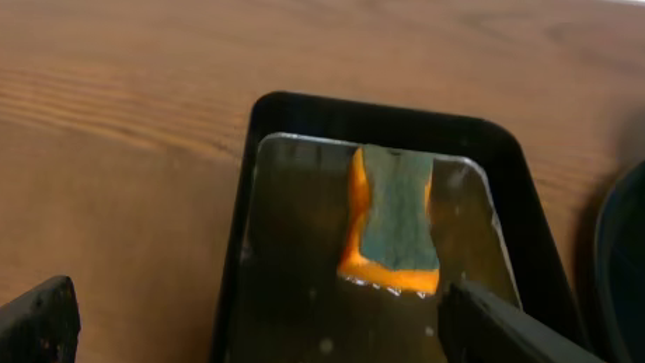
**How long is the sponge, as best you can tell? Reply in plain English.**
8.8 centimetres end to end.

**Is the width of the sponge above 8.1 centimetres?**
no

